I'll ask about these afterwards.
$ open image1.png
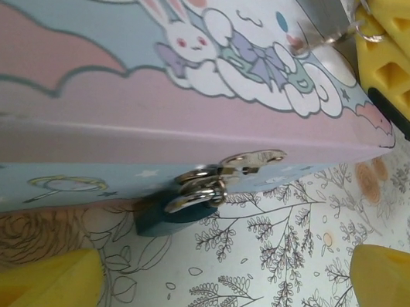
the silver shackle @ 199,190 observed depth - 9.8 cm.
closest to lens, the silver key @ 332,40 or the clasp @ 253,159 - The clasp.
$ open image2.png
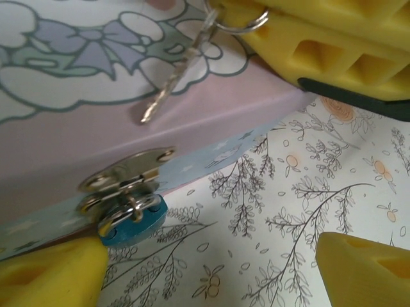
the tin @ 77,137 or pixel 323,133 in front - The tin @ 77,137.
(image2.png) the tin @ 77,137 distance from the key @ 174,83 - 2.3 cm.
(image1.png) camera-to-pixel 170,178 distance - 9.6 cm.
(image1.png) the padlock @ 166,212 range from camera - 10.5 cm.
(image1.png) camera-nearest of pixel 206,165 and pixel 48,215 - Pixel 206,165.
